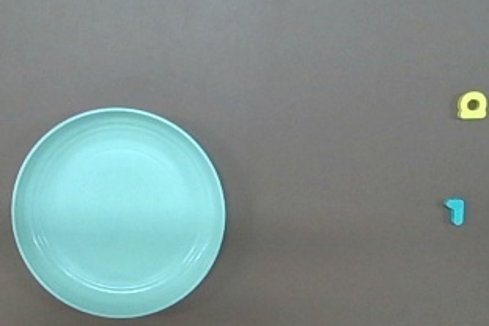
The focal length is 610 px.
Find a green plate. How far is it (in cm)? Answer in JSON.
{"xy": [120, 208], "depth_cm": 58.3}
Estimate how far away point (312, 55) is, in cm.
56.0
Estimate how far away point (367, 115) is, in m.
0.569
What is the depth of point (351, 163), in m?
0.577
